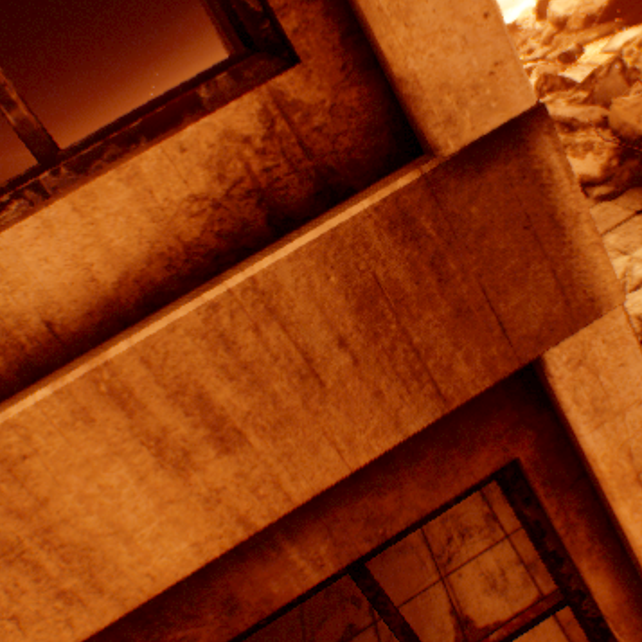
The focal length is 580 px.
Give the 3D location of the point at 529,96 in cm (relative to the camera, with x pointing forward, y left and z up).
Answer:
(141, -55, 60)

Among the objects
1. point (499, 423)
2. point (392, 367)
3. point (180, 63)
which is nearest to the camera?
point (392, 367)

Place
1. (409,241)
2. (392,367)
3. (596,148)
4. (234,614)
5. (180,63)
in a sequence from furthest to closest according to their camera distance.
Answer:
(180,63) > (596,148) > (234,614) > (392,367) > (409,241)

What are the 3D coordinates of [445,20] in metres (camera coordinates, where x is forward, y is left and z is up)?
(1.33, -0.31, 0.75)

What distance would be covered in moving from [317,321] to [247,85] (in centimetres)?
66

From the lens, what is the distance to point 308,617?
186 inches

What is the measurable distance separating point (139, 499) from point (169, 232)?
2.37 ft

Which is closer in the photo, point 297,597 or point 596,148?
point 297,597

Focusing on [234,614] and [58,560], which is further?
[234,614]

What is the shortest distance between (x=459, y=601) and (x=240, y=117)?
371 cm

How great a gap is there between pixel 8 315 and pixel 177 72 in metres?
20.5

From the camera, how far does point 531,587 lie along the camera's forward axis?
382 cm

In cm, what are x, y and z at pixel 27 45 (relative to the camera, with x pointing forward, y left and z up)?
(841, 416, 399)

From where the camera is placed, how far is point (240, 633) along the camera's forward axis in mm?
2135

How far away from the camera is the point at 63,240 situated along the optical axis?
1552mm

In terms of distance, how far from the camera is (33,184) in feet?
5.08

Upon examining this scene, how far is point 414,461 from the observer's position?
1915 millimetres

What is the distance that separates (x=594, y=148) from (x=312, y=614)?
27.3ft

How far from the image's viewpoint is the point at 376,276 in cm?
154

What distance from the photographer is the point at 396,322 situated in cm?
159

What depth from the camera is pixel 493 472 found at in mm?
2037

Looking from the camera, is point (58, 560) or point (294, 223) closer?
point (294, 223)

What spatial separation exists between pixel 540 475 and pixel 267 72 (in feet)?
5.20
